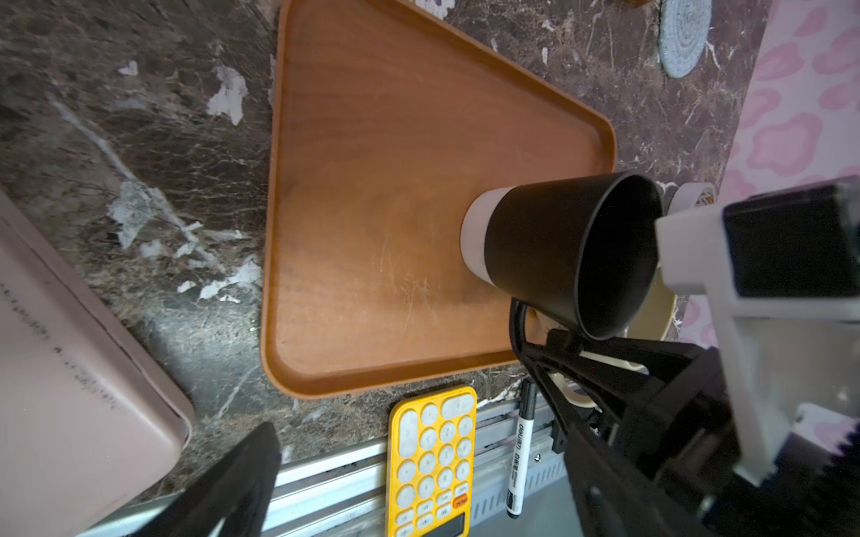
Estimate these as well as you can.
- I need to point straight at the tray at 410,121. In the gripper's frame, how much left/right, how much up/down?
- left: 0.3 cm, up: 7.9 cm
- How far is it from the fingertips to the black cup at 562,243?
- 11.5 cm
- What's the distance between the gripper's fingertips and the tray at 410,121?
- 17.1 cm
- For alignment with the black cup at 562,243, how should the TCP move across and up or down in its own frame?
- right: 7.6 cm, up: 2.9 cm
